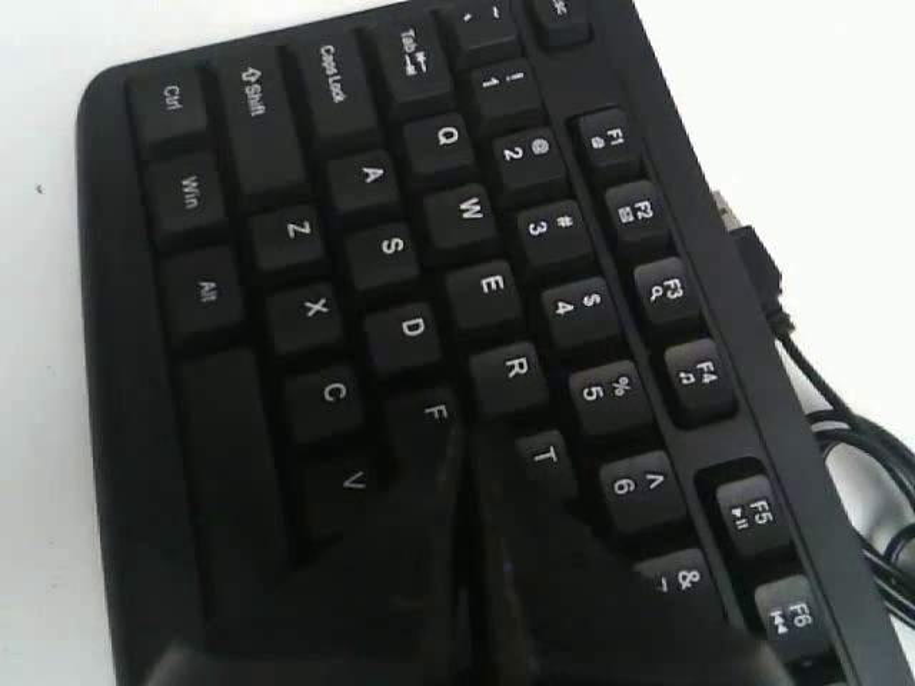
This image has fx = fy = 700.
Input: What lateral and vertical jog brings the TCP onto the line toward the keyboard at pixel column 366, row 227? No need to be exact. Don't use digits.
Output: Left: twenty-one millimetres / up: thirty-seven millimetres.
Input: Guess how far the keyboard at pixel column 366, row 227 is from the lens. No need to be exact. Don't use digits.
Output: One hundred fifty-five millimetres.
